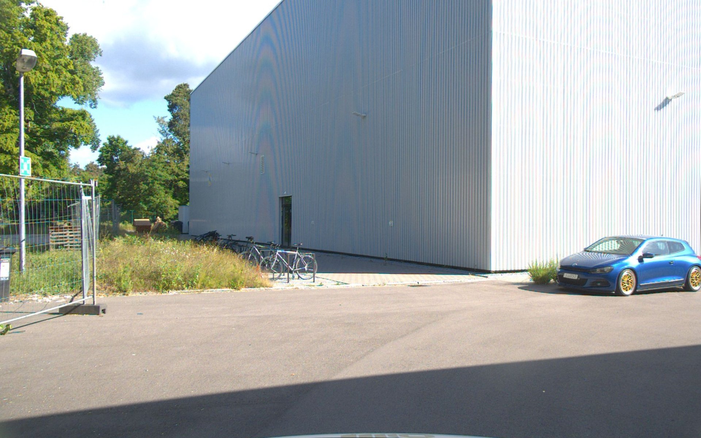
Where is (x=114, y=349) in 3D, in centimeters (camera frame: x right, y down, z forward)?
(-285, 151, 694)

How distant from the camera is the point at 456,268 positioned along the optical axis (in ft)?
65.6

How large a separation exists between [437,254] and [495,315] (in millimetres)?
10962

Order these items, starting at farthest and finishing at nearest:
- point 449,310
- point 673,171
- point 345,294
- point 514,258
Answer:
point 673,171 > point 514,258 > point 345,294 > point 449,310

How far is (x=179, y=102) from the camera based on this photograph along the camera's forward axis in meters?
77.7

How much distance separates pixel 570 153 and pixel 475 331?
12.9m

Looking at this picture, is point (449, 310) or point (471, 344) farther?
point (449, 310)

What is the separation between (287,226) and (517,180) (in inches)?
816

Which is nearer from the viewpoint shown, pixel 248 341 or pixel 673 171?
pixel 248 341

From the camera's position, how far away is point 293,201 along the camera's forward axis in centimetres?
3393

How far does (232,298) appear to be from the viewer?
12185 mm

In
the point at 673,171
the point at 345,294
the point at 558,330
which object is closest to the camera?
the point at 558,330

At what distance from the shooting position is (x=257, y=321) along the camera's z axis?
29.1 feet

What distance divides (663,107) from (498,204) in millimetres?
8499

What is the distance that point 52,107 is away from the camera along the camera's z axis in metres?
51.1

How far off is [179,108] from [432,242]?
63534mm

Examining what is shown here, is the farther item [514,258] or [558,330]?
[514,258]

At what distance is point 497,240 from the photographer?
18.3 m

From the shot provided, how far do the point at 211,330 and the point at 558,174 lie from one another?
14.5 m

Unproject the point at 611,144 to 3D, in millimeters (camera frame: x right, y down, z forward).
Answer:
(8903, -2358, 20535)

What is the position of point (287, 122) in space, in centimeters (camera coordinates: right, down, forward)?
(-410, -524, 3500)

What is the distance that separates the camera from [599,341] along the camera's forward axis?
8084 millimetres

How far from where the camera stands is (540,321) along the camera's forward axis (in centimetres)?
956
